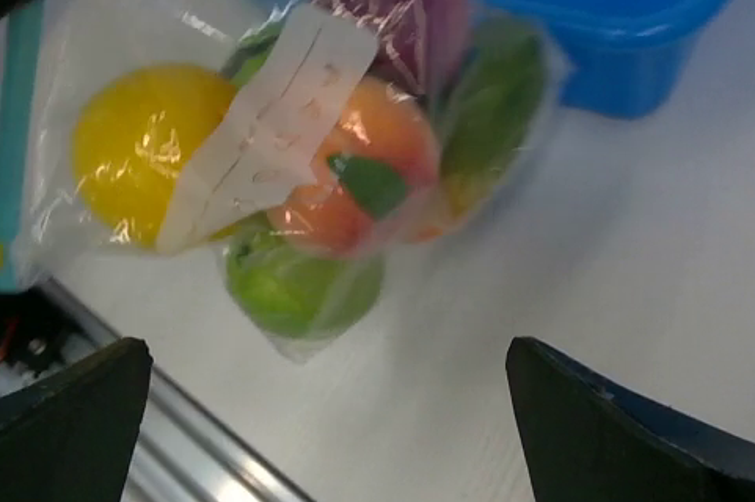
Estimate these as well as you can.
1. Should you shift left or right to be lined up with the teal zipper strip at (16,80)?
left
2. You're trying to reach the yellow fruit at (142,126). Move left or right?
left
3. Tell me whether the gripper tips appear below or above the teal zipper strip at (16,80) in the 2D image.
below
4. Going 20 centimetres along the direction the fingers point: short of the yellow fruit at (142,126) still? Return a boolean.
false
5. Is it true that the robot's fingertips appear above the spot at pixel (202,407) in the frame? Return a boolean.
true
